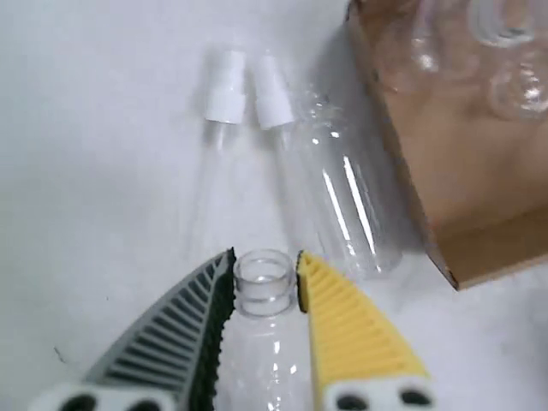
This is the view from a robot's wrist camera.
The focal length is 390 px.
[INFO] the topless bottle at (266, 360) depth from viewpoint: 268 millimeters
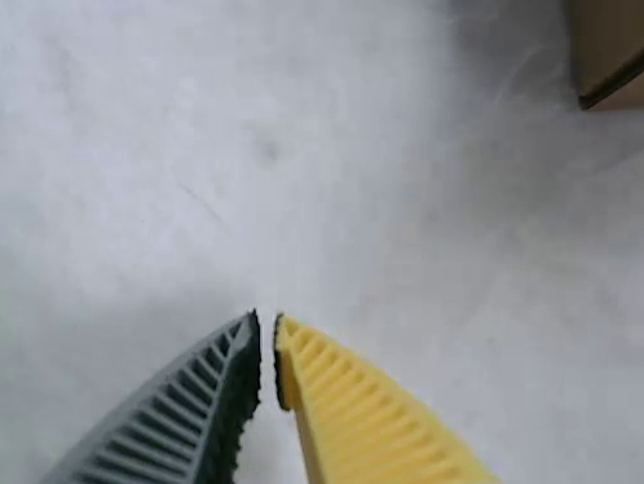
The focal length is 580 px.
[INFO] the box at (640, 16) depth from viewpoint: 126 millimeters
